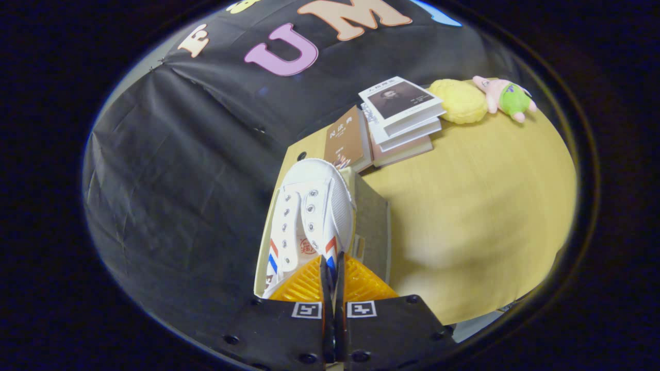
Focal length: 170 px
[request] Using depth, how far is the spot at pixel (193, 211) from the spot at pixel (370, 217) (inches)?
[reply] Approx. 29.6in
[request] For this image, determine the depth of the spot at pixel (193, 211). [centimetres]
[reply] Approx. 55.6cm
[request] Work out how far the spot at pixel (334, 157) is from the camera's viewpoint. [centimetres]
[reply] Approx. 47.7cm
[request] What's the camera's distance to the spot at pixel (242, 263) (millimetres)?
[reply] Approx. 672mm
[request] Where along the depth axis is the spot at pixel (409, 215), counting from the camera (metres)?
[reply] Approx. 0.329m
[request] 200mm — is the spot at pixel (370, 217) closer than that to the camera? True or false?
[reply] False
